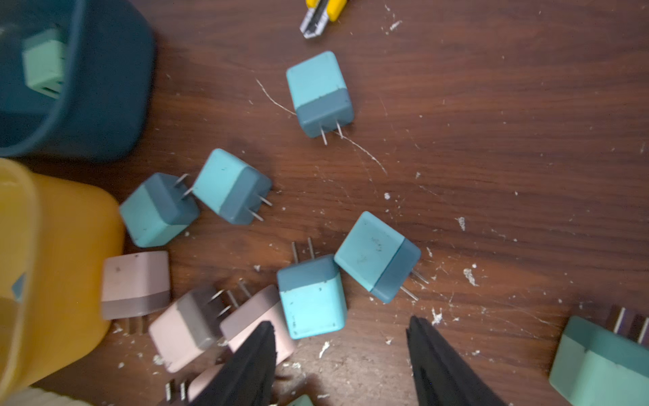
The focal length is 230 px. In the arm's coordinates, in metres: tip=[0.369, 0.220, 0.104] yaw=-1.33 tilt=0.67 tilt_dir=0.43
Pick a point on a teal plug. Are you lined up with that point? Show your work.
Teal plug: pixel (312, 302)
Going straight down, the gripper lands at: (352, 294)
Offset right in the image: about -0.026 m
Offset up in the image: about -0.002 m
Image right, in the arm's axes = (cos(yaw), sin(yaw)) = (cos(-1.33), sin(-1.33)) = (0.238, -0.971)
Image up, in the arm's axes = (-sin(yaw), cos(yaw)) = (0.971, 0.238)
Move = offset right * image right + offset up * image up = -0.026 * (0.238, -0.971) + (-0.002) * (0.971, 0.238) = (-0.008, 0.025) m
New position = tip + move = (0.369, 0.220) + (-0.008, 0.025) = (0.361, 0.245) m
Distance to move = sqrt((-0.008)^2 + 0.025^2) = 0.026 m
Lined up (within 0.02 m)? 0.026 >= 0.02, so no
